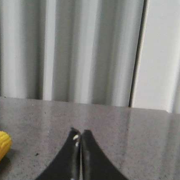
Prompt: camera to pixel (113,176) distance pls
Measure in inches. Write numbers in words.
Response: three inches

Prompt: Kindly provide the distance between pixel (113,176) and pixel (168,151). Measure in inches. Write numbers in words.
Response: sixteen inches

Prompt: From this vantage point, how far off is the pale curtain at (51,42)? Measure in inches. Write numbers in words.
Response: twenty-six inches

